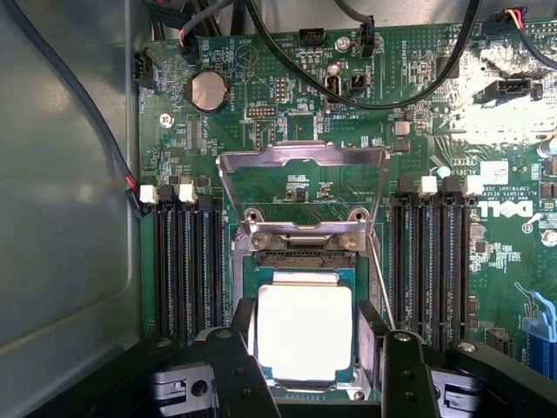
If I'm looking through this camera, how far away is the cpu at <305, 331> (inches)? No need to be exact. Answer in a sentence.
From where the picture was taken, the cpu at <305, 331> is about 5 inches away.
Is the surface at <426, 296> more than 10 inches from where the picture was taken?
nope
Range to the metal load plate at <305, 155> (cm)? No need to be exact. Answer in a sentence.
The metal load plate at <305, 155> is at a depth of 12 centimeters.
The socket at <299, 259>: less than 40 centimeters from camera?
yep
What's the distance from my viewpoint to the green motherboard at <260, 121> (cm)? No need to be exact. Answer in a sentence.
The depth of the green motherboard at <260, 121> is 18 centimeters.
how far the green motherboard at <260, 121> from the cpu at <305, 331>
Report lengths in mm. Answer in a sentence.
The green motherboard at <260, 121> and the cpu at <305, 331> are 107 millimeters apart.
